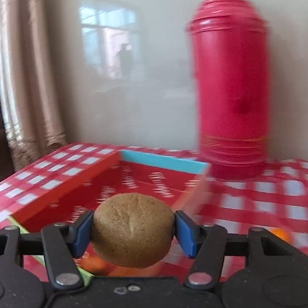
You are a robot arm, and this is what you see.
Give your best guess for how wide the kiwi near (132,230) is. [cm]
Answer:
4.3
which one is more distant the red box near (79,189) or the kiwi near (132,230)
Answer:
red box
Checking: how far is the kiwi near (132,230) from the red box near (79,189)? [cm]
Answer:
24.6
